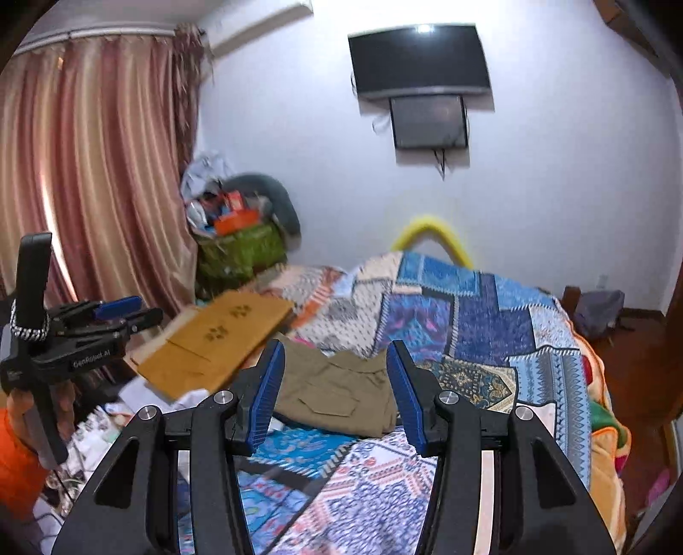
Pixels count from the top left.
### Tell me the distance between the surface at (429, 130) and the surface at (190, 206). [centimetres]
I get 161 centimeters.

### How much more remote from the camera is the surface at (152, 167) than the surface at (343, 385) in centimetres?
The surface at (152, 167) is farther by 88 centimeters.

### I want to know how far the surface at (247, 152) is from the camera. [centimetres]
Approximately 167 centimeters.

